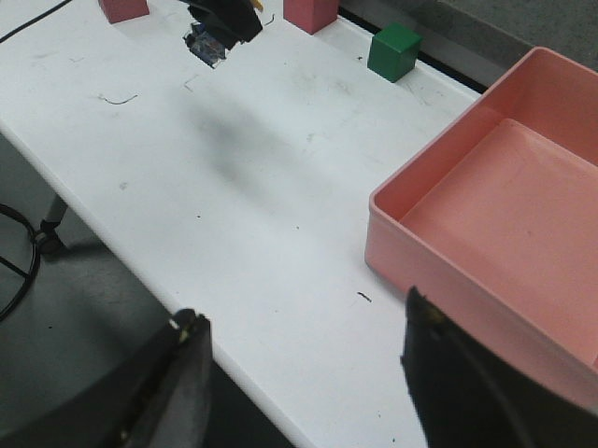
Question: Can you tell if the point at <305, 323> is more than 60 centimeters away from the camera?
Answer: No.

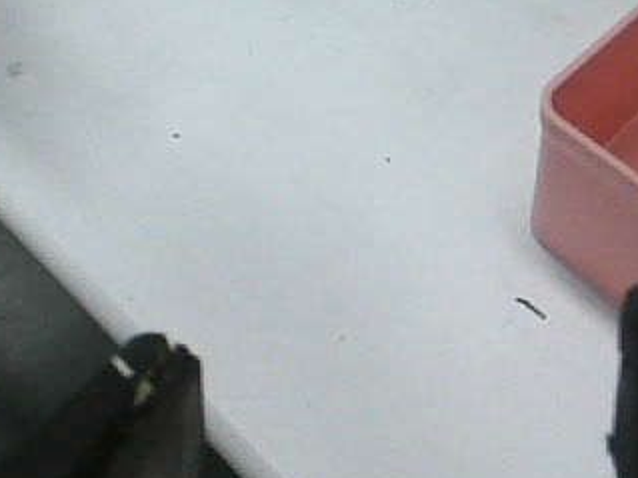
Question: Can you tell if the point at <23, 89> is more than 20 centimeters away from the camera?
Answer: Yes.

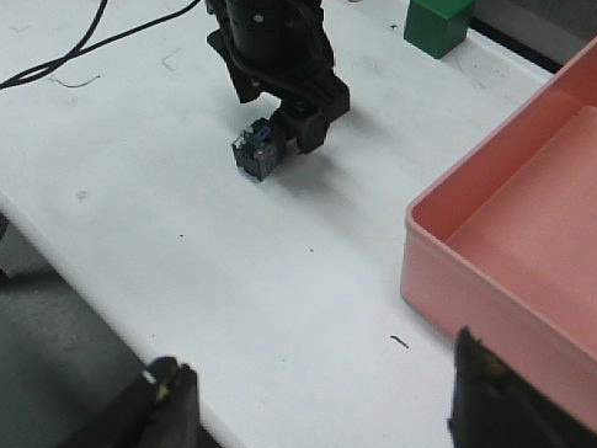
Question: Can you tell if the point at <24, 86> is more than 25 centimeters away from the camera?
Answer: Yes.

